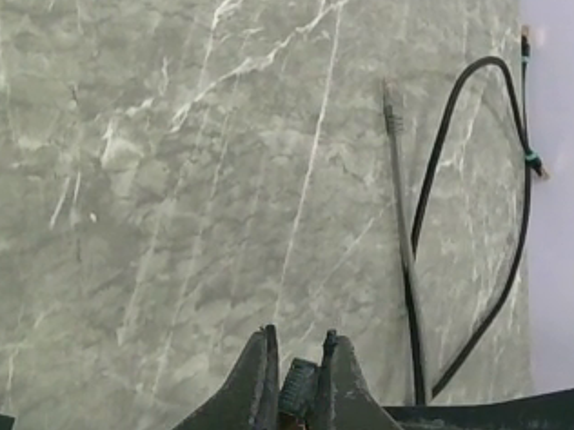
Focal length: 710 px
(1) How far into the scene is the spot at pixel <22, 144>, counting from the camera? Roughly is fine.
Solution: 12 inches or so.
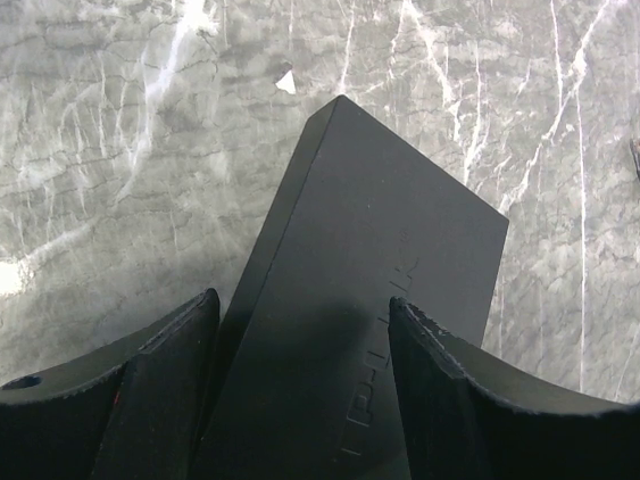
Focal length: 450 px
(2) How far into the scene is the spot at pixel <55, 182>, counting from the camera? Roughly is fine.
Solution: 5 inches or so.
